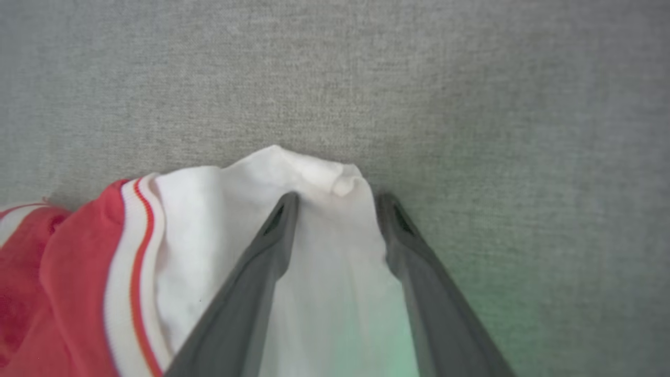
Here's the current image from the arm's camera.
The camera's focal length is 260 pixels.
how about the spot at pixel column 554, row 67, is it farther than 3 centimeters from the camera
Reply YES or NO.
YES.

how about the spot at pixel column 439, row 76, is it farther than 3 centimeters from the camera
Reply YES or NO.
YES.

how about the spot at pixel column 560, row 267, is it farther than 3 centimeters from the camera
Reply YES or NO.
YES.

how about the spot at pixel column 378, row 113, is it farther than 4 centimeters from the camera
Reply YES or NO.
YES.

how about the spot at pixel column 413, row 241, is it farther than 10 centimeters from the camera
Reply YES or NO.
NO.

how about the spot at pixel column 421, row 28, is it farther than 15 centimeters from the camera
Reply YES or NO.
NO.

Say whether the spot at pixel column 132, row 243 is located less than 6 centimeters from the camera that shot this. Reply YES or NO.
NO.

